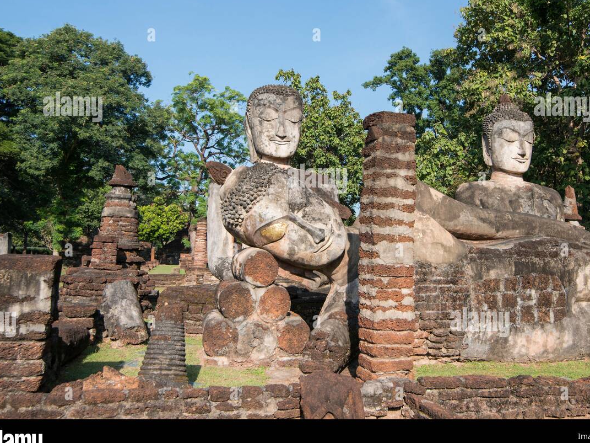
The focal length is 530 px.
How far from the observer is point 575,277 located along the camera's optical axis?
7.39 meters

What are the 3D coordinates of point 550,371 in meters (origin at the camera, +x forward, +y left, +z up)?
(6.71, -3.26, -1.91)

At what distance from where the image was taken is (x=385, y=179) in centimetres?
584

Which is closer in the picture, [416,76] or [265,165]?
[265,165]

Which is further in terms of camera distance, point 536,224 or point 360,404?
point 536,224

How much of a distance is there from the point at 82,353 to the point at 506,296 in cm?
630

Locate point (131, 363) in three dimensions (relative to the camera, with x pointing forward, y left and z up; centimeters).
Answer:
(765, 229, -199)

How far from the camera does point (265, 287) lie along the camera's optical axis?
6703mm

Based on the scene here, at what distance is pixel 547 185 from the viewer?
1712 centimetres

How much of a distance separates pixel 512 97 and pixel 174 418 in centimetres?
1312

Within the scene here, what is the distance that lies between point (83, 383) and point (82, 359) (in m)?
3.23

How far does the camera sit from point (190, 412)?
4.77 meters

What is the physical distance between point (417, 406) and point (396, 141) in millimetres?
2756

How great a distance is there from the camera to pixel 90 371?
7251mm

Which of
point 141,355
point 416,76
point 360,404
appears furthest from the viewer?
point 416,76

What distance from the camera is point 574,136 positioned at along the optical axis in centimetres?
1523

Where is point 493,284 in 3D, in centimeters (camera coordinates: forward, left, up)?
(702, -266, -85)

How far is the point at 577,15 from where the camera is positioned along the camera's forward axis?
1406cm

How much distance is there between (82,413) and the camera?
4.69 metres

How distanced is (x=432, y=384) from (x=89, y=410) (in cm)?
313

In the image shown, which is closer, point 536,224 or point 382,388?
point 382,388

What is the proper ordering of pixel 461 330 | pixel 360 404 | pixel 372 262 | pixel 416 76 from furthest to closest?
pixel 416 76 → pixel 461 330 → pixel 372 262 → pixel 360 404

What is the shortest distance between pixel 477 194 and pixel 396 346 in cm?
397
